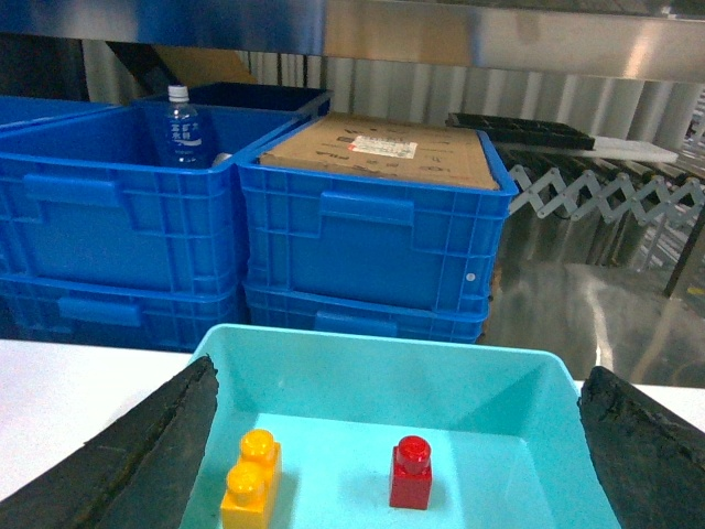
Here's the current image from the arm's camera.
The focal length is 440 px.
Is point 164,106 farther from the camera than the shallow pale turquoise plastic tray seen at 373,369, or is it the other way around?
Point 164,106 is further.

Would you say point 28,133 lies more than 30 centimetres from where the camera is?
Yes

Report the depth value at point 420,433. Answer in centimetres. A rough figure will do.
Roughly 43 centimetres from the viewpoint.

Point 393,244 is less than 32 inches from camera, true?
Yes

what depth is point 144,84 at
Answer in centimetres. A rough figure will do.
Depth: 128 centimetres.

